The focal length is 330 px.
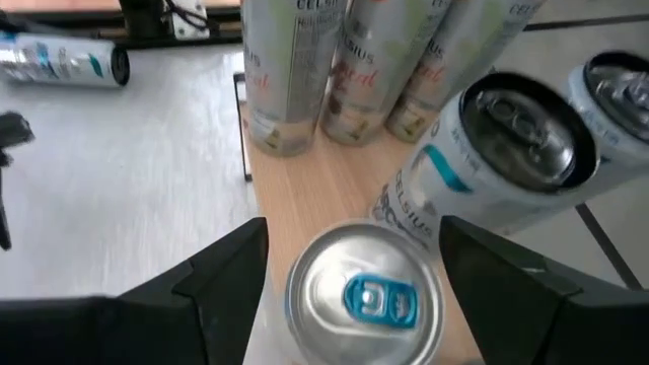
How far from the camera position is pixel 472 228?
3.69 inches

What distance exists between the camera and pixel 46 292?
0.336 metres

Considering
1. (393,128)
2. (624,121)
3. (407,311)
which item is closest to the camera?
(407,311)

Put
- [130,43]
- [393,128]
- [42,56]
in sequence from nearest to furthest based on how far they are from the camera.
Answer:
1. [393,128]
2. [42,56]
3. [130,43]

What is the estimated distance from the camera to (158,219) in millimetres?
388

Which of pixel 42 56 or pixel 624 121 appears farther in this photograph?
pixel 42 56

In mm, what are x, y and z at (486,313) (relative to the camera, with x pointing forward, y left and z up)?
(83, -42, -34)

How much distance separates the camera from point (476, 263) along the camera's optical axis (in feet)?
0.282

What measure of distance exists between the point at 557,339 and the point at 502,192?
0.207ft

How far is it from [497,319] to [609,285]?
24 mm

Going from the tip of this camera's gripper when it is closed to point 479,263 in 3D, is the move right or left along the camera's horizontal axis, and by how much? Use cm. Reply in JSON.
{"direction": "right", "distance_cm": 3.0}

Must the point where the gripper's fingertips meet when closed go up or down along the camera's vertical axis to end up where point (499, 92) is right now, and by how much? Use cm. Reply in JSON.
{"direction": "up", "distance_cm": 5.4}

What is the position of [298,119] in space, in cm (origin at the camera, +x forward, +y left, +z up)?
(23.5, 1.7, 4.4)

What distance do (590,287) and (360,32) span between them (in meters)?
0.176

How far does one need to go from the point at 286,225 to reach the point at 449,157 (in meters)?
0.155

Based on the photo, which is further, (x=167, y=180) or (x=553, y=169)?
(x=167, y=180)

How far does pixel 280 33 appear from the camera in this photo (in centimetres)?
16.8

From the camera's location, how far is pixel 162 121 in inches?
17.66

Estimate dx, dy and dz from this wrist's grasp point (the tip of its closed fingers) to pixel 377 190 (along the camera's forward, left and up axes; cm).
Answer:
(17.1, -3.7, 1.1)

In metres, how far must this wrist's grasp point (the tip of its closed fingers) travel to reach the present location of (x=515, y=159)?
0.064

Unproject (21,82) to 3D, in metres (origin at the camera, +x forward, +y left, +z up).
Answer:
(0.440, 0.406, 0.134)

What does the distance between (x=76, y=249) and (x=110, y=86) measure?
0.222 metres

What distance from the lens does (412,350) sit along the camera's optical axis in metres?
0.105

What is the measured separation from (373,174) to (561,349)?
23.0cm

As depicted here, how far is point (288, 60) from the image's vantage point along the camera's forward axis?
0.602 feet

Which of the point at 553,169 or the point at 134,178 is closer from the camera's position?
the point at 553,169

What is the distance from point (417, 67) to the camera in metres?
0.241
